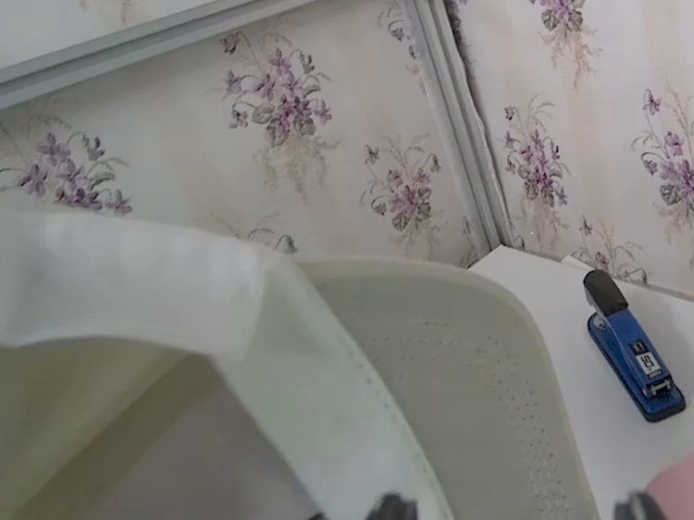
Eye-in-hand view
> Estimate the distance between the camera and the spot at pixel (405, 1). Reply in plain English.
30.1 inches.
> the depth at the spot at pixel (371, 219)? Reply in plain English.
Looks like 31.9 inches.
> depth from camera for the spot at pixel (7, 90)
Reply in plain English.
Approximately 23.8 inches.
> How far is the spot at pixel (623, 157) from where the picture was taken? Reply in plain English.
Roughly 24.4 inches from the viewpoint.
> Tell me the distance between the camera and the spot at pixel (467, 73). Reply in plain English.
Approximately 31.5 inches.
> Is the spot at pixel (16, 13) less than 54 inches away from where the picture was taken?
Yes.
